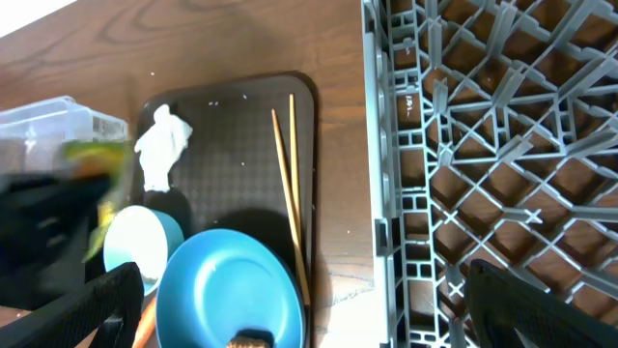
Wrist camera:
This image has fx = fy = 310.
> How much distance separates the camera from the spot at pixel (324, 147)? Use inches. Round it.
15 in.
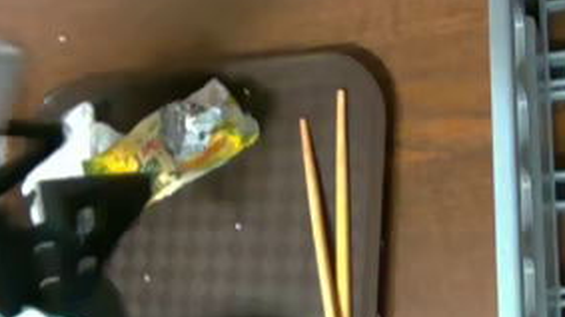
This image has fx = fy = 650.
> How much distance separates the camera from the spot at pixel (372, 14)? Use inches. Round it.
17 in.
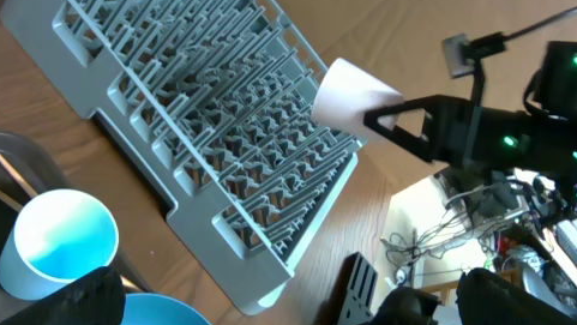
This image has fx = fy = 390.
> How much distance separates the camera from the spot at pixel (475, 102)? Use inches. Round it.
15 in.
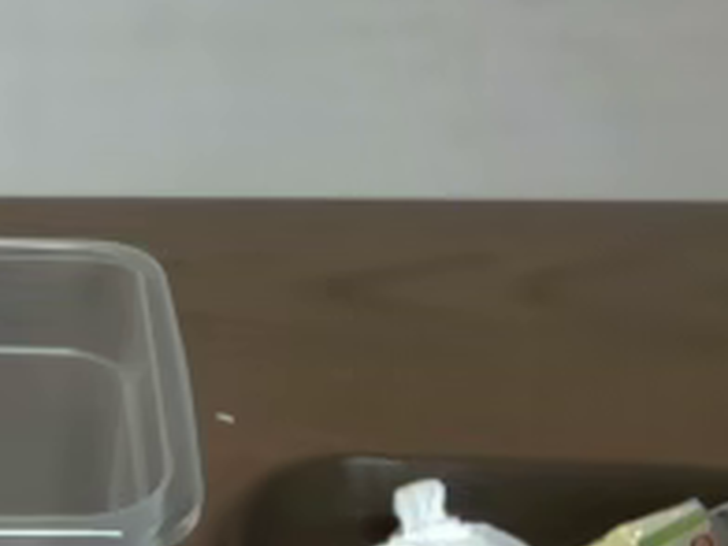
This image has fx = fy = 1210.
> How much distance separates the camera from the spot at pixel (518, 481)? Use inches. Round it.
17 in.
